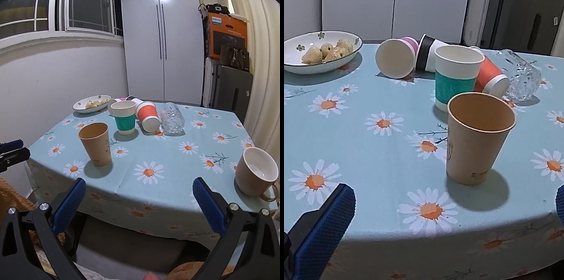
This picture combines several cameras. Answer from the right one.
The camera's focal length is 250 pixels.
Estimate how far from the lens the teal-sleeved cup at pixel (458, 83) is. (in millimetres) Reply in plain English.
Looking through the camera, the teal-sleeved cup at pixel (458, 83) is about 363 mm away.
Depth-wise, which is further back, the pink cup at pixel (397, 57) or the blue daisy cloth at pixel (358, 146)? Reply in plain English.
Out of the pink cup at pixel (397, 57) and the blue daisy cloth at pixel (358, 146), the one further from the camera is the pink cup.
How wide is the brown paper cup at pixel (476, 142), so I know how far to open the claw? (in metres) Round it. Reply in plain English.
The brown paper cup at pixel (476, 142) has a width of 0.06 m.
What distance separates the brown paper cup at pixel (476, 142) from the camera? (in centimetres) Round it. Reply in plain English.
The camera is separated from the brown paper cup at pixel (476, 142) by 24 cm.
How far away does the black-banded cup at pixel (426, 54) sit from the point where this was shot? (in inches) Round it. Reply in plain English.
In camera coordinates, the black-banded cup at pixel (426, 54) has a depth of 18 in.
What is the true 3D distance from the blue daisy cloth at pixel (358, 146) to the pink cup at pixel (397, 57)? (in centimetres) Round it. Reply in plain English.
Going straight from the blue daisy cloth at pixel (358, 146) to the pink cup at pixel (397, 57) covers 21 cm.
